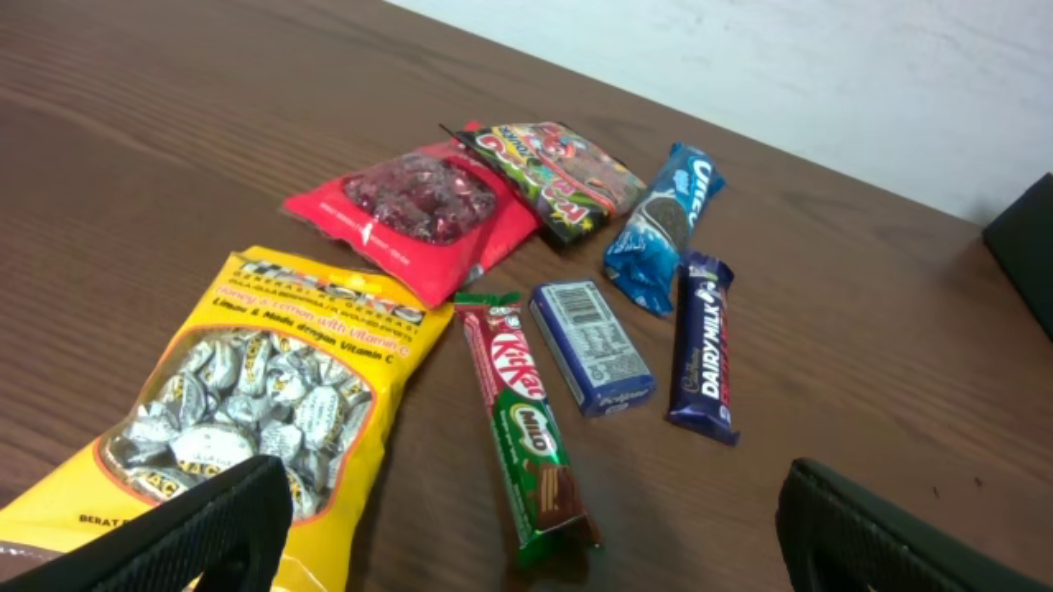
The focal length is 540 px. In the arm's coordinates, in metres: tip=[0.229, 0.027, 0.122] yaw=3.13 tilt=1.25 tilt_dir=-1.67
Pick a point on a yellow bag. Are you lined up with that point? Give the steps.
Yellow bag: at (249, 395)
Going straight down, the gripper lands: below the image
Error right in the image ~ -0.084 m
Error up in the image ~ 0.077 m
Image right, in the arm's axes = (cos(yaw), sin(yaw)) = (cos(3.13), sin(3.13)) = (-1.000, 0.012)
Image up, in the arm's axes = (-sin(yaw), cos(yaw)) = (-0.012, -1.000)
Move = error right * image right + error up * image up = -0.084 * (-1.000, 0.012) + 0.077 * (-0.012, -1.000) = (0.083, -0.078) m
Target = tip + move = (0.229, 0.027) + (0.083, -0.078) = (0.312, -0.051) m
Length of the move = sqrt(0.083**2 + (-0.078)**2) = 0.114 m
Lined up (within 0.02 m)? 0.114 >= 0.02, so no
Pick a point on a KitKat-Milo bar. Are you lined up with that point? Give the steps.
KitKat-Milo bar: at (524, 418)
Going straight down, the gripper lands: below the image
Error right in the image ~ 0.029 m
Error up in the image ~ 0.088 m
Image right, in the arm's axes = (cos(yaw), sin(yaw)) = (cos(3.13), sin(3.13)) = (-1.000, 0.012)
Image up, in the arm's axes = (-sin(yaw), cos(yaw)) = (-0.012, -1.000)
Move = error right * image right + error up * image up = 0.029 * (-1.000, 0.012) + 0.088 * (-0.012, -1.000) = (-0.030, -0.088) m
Target = tip + move = (0.229, 0.027) + (-0.030, -0.088) = (0.199, -0.061) m
Length of the move = sqrt((-0.030)**2 + (-0.088)**2) = 0.093 m
Lined up (within 0.02 m)? 0.093 >= 0.02, so no
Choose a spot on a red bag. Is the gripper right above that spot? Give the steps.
Red bag: at (413, 204)
Going straight down, the gripper lands: below the image
Error right in the image ~ -0.041 m
Error up in the image ~ 0.208 m
Image right, in the arm's axes = (cos(yaw), sin(yaw)) = (cos(3.13), sin(3.13)) = (-1.000, 0.012)
Image up, in the arm's axes = (-sin(yaw), cos(yaw)) = (-0.012, -1.000)
Move = error right * image right + error up * image up = -0.041 * (-1.000, 0.012) + 0.208 * (-0.012, -1.000) = (0.039, -0.208) m
Target = tip + move = (0.229, 0.027) + (0.039, -0.208) = (0.268, -0.181) m
Length of the move = sqrt(0.039**2 + (-0.208)**2) = 0.212 m
Lined up (within 0.02 m)? 0.212 >= 0.02, so no
